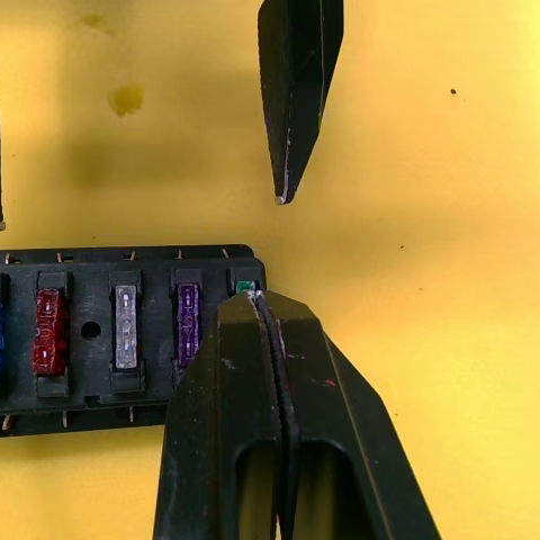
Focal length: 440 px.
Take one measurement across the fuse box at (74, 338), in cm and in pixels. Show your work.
Physical size: about 4.9 cm
Edge pixels: (72, 249), (78, 430)
Size in the image = sqrt((78 - 72)^2 + (430 - 249)^2) = 181 px
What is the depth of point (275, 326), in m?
0.079
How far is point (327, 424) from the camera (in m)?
0.060
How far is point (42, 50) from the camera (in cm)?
15.0
